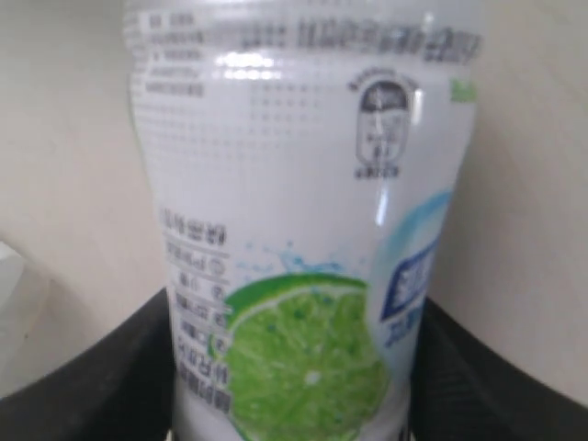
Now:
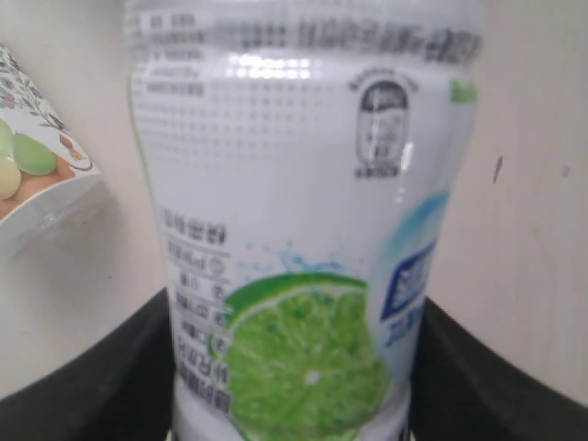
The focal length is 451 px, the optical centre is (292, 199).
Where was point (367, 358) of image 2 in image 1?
moved
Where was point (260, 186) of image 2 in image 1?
moved
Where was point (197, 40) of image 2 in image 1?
moved
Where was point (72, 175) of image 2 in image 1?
out of view
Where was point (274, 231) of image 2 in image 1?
moved
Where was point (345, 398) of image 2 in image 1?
moved
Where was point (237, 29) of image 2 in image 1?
moved
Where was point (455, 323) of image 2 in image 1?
on the gripper
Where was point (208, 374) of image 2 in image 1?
moved
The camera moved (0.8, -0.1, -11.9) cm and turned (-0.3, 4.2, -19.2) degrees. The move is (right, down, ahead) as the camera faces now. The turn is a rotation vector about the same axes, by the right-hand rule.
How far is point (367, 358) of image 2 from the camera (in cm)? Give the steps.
In image 1: it moved, so can't triangulate
Estimated depth ≈ 7.9 cm
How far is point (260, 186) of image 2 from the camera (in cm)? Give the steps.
In image 1: it moved, so can't triangulate
Estimated depth ≈ 6.7 cm
